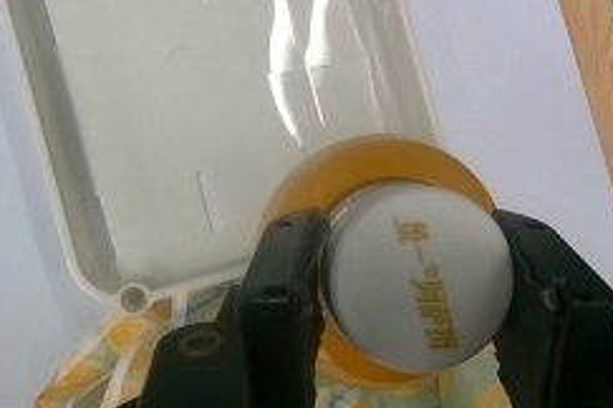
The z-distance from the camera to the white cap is 9.2 cm.
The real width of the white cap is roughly 3.2 cm.
